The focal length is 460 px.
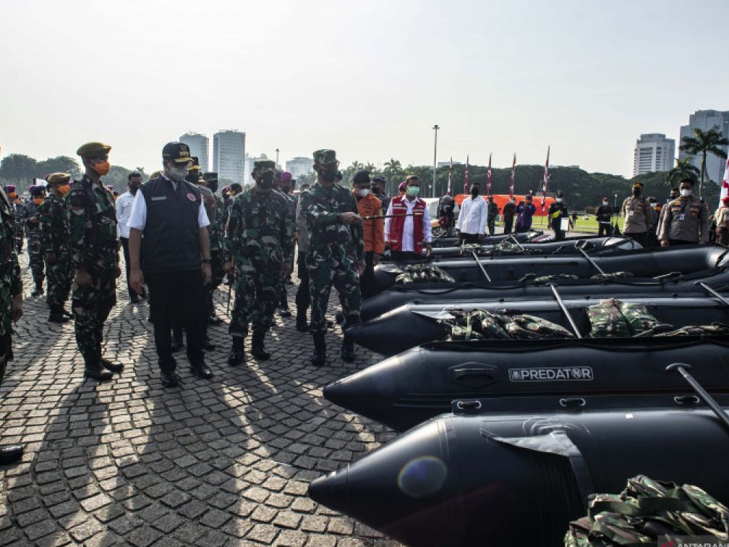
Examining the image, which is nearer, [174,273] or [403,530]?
[403,530]

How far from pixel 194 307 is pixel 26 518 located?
7.20 feet

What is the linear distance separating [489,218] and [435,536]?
68.4 ft

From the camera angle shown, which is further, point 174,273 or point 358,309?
point 358,309

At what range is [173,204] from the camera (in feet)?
14.2

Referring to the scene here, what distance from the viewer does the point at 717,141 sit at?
42.9 m

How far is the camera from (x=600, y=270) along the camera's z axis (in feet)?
21.9

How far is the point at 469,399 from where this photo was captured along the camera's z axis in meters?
2.94

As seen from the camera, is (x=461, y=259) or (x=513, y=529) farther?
(x=461, y=259)

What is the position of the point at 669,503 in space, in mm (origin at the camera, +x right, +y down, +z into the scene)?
(1101, 831, 1672)

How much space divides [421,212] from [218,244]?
333 centimetres

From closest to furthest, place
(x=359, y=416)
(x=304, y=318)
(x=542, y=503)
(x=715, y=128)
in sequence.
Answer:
(x=542, y=503) < (x=359, y=416) < (x=304, y=318) < (x=715, y=128)

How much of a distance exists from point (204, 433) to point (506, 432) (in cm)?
239

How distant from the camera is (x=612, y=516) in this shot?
1.69 meters

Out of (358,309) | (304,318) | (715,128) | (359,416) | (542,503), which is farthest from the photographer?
(715,128)

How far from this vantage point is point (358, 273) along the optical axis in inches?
215

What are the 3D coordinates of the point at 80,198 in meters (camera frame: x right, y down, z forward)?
(-2.71, -0.72, 4.42)

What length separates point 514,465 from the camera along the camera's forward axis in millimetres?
2085

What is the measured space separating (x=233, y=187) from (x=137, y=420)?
18.2 ft

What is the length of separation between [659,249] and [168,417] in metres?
7.33

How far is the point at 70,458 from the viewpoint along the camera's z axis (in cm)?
320

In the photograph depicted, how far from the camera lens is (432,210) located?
25.5 metres

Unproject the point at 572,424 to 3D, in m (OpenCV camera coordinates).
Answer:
(1.02, 0.74, 2.27)
